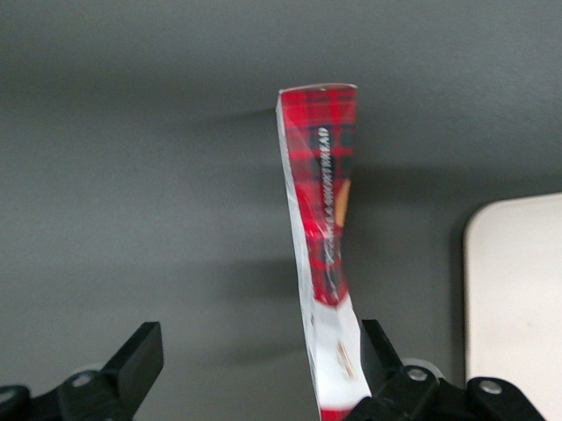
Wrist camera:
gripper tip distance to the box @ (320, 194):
7.3 centimeters
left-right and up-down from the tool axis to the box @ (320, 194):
3.2 centimeters to the right, 6.0 centimeters up
